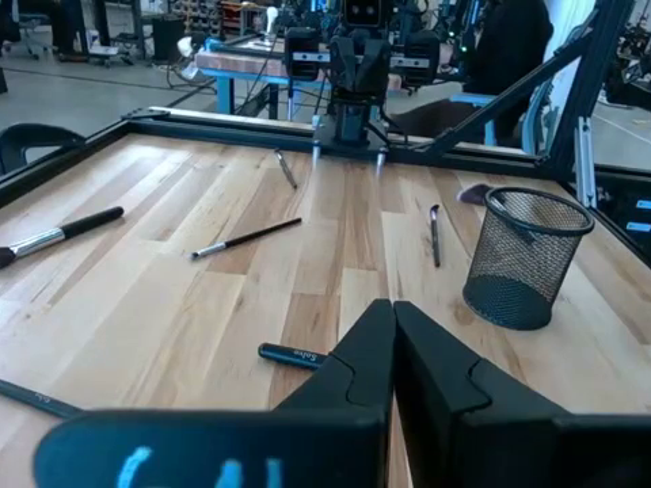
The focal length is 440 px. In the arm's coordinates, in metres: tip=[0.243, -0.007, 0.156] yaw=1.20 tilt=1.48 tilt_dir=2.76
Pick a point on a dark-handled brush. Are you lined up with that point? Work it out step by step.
Dark-handled brush: at (46, 404)
Going straight down, the gripper lands: below the picture
Offset right in the picture: about -0.180 m
Offset up in the picture: about 0.101 m
Picture right, in the arm's axes = (cos(yaw), sin(yaw)) = (cos(1.20), sin(1.20)) = (0.362, 0.932)
Picture up, in the arm's axes = (-sin(yaw), cos(yaw)) = (-0.932, 0.362)
Move = offset right * picture right + offset up * picture up = -0.180 * (0.362, 0.932) + 0.101 * (-0.932, 0.362) = (-0.159, -0.131) m
New position = tip + move = (0.243, -0.007) + (-0.159, -0.131) = (0.084, -0.138) m
Length of the move = sqrt((-0.159)^2 + (-0.131)^2) = 0.206 m
Lined up (within 0.02 m)? 0.206 >= 0.02, so no
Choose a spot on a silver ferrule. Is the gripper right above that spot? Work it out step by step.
Silver ferrule: at (49, 237)
Going straight down, the gripper lands: below the picture
Offset right in the picture: about -0.285 m
Offset up in the picture: about 0.275 m
Picture right, in the arm's axes = (cos(yaw), sin(yaw)) = (cos(1.20), sin(1.20)) = (0.362, 0.932)
Picture up, in the arm's axes = (-sin(yaw), cos(yaw)) = (-0.932, 0.362)
Move = offset right * picture right + offset up * picture up = -0.285 * (0.362, 0.932) + 0.275 * (-0.932, 0.362) = (-0.359, -0.166) m
New position = tip + move = (0.243, -0.007) + (-0.359, -0.166) = (-0.116, -0.173) m
Length of the move = sqrt((-0.359)^2 + (-0.166)^2) = 0.396 m
Lined up (within 0.02 m)? 0.396 >= 0.02, so no
